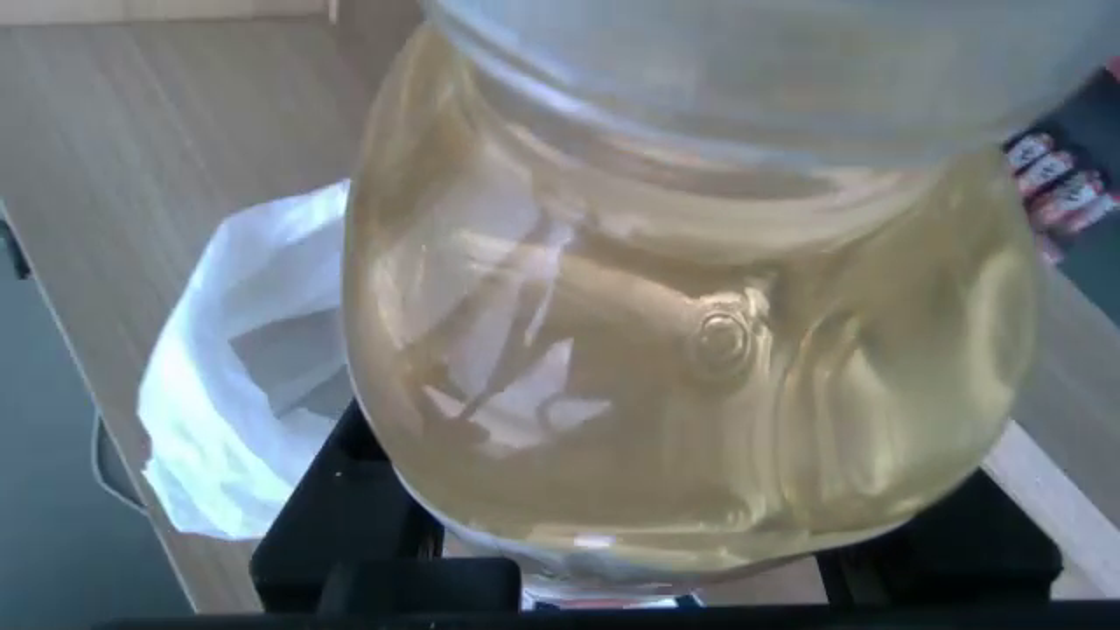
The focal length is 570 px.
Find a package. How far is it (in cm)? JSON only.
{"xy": [247, 394], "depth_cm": 31.9}
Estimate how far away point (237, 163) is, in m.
0.487
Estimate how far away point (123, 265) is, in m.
0.403
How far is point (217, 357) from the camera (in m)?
0.324
